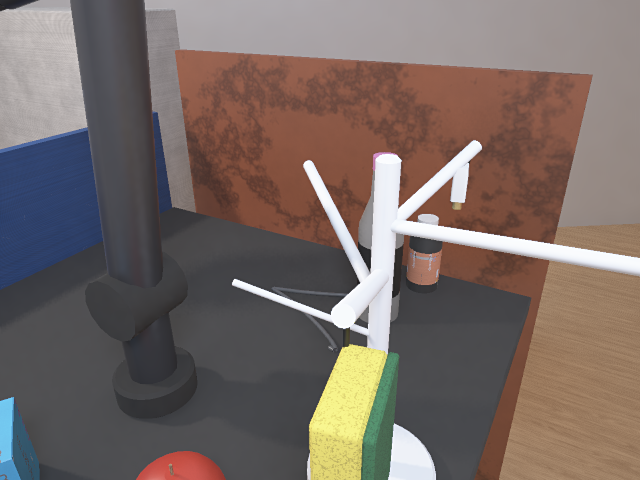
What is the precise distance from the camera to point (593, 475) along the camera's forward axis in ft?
5.01

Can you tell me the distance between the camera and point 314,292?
744 millimetres

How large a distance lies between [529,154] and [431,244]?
0.656 ft

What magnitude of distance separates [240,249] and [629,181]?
2.98 m

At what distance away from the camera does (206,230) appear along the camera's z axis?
0.95m

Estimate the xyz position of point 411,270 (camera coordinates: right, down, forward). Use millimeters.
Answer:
(138, 46, 744)

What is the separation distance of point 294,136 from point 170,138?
0.66 m

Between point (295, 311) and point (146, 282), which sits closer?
point (146, 282)

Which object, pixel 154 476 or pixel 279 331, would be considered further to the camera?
pixel 279 331

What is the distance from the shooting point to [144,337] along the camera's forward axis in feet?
1.65

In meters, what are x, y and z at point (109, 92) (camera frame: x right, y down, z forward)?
(-0.163, -0.114, 0.381)

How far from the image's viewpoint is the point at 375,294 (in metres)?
0.30

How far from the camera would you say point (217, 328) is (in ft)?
2.22

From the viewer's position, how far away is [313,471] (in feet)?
0.76

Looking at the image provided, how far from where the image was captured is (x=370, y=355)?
25.9cm

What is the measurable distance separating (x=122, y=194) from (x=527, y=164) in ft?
1.89

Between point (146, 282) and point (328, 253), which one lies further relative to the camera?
point (328, 253)
